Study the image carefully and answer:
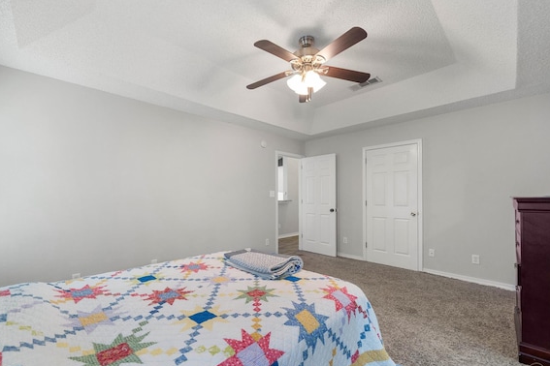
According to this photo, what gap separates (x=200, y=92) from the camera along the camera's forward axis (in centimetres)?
318

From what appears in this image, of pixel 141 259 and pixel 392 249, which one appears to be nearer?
pixel 141 259

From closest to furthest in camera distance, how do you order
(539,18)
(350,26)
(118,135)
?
(539,18) → (350,26) → (118,135)

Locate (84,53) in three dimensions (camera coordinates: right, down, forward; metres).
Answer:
(-1.75, -1.18, 2.32)

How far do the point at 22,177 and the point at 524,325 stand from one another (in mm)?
4280

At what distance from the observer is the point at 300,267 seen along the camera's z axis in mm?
1818

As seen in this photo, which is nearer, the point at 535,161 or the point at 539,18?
the point at 539,18

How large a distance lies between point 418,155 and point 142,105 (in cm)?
397

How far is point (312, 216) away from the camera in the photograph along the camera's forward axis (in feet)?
17.2

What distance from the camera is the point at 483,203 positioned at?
11.4ft

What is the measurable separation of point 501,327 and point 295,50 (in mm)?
3255

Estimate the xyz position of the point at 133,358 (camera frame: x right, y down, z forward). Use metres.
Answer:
(-0.47, 0.59, 0.82)

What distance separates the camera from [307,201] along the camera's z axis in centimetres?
536

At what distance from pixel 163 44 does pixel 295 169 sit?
212 inches

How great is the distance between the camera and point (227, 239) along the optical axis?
13.2 ft

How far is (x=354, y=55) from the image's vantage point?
2.91 meters

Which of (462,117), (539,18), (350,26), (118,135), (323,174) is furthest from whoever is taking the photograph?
(323,174)

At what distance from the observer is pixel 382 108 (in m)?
3.91

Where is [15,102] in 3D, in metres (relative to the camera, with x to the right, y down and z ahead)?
(-2.43, -0.75, 2.33)

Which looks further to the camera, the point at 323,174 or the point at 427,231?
the point at 323,174

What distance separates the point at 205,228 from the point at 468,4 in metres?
3.64

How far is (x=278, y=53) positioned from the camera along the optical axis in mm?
2136

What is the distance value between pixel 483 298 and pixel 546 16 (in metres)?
2.70
